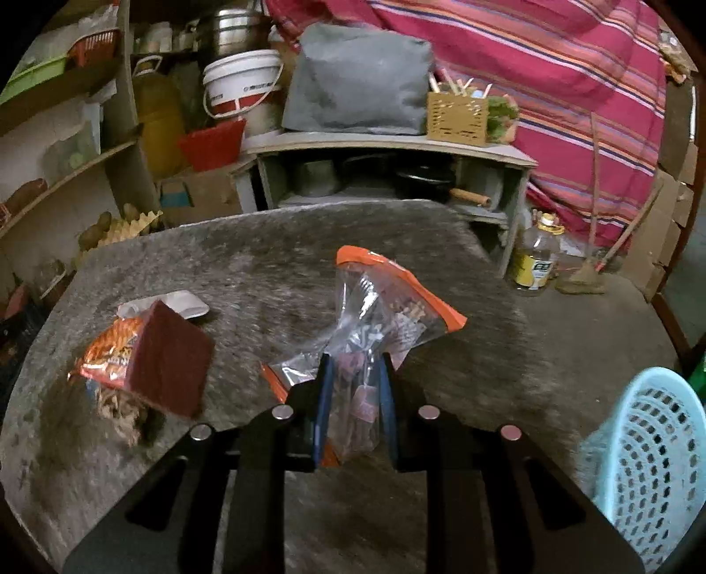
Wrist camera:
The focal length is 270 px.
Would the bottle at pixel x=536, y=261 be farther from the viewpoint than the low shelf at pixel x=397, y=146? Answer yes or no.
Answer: yes
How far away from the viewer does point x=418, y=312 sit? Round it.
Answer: 15 centimeters
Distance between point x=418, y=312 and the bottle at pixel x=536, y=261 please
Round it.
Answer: 95 centimeters
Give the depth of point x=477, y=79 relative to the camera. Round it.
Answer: 69 centimeters
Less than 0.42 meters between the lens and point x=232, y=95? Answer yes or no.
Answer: no
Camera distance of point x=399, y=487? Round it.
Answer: 13 centimeters
